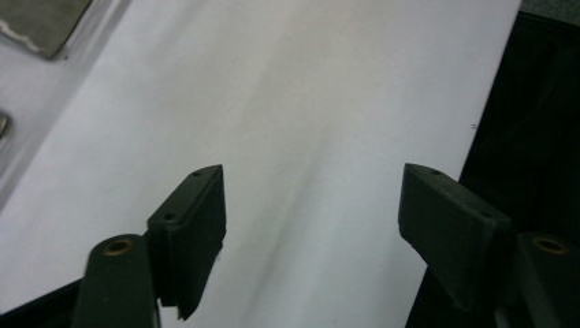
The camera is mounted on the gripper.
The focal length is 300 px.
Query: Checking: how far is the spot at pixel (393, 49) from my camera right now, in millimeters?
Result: About 191 millimeters
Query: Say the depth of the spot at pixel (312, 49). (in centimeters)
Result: About 19.2 centimeters
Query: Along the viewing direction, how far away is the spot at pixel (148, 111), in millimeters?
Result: About 188 millimeters
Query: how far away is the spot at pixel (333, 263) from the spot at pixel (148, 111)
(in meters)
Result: About 0.147 meters
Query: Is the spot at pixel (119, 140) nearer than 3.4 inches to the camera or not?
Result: No
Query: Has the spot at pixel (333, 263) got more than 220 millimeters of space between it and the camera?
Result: No
